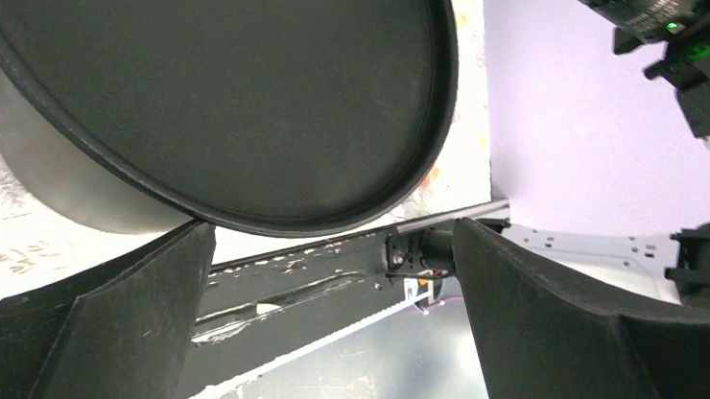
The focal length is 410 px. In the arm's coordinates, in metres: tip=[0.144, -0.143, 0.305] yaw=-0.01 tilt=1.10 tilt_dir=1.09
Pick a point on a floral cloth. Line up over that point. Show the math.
Floral cloth: pixel (9, 247)
Going straight down, the gripper lands at: (296, 221)
Gap right in the image ~ -0.074 m
Gap up in the image ~ -0.033 m
Image right, in the arm's axes = (cos(yaw), sin(yaw)) = (cos(-0.01), sin(-0.01)) = (1.000, -0.010)
Image up, in the arm's axes = (-sin(yaw), cos(yaw)) = (0.010, 1.000)
Move = gap right * image right + gap up * image up = -0.074 * (1.000, -0.010) + (-0.033) * (0.010, 1.000) = (-0.074, -0.032) m
New position = tip + move = (0.144, -0.143) + (-0.074, -0.032) = (0.070, -0.175) m
Length of the move = sqrt((-0.074)**2 + (-0.032)**2) = 0.081 m
Already lined up (within 0.02 m)? 0.081 >= 0.02, so no
